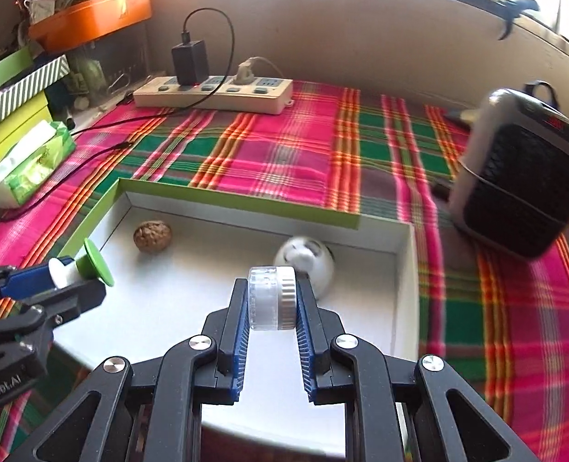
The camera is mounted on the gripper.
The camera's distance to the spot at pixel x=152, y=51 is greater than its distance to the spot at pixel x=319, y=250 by 29.7 cm.
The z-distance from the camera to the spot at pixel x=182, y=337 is 16.5 cm.
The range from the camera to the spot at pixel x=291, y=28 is 40.0 cm.
